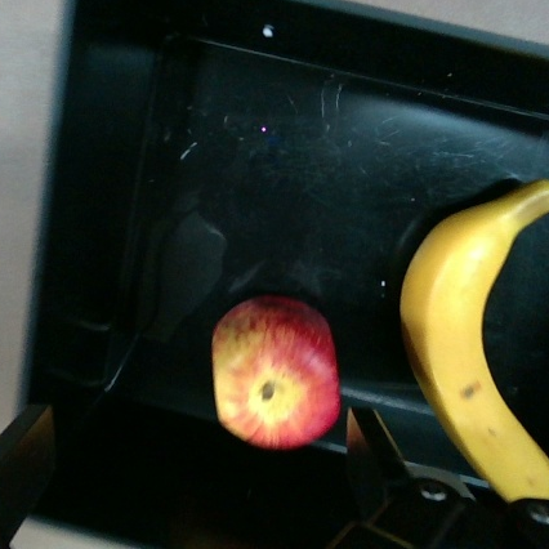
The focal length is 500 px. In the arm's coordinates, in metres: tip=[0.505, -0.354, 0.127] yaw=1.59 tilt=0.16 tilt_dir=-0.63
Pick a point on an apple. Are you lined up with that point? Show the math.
Apple: at (276, 371)
Where the gripper would land: (227, 335)
Error right in the picture: about 0.025 m
Error up in the picture: about -0.013 m
Picture right, in the arm's axes = (cos(yaw), sin(yaw)) = (cos(1.59), sin(1.59)) = (-0.019, 1.000)
Picture up, in the arm's axes = (-sin(yaw), cos(yaw)) = (-1.000, -0.019)
Move = error right * picture right + error up * picture up = 0.025 * (-0.019, 1.000) + (-0.013) * (-1.000, -0.019) = (0.013, 0.025) m
Goal = tip + move = (0.505, -0.354) + (0.013, 0.025) = (0.518, -0.329) m
Distance to move = sqrt(0.013^2 + 0.025^2) = 0.028 m
Lined up (within 0.02 m)? 0.028 >= 0.02, so no
